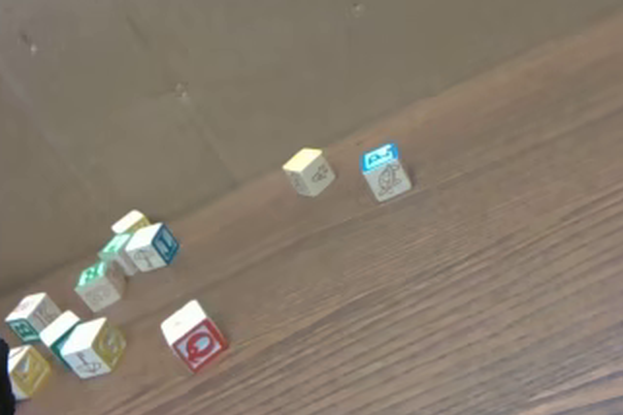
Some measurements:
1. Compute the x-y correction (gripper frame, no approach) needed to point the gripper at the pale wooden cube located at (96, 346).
It's 18.3 centimeters left and 26.8 centimeters down.
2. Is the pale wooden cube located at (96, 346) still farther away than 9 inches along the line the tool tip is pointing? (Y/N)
Y
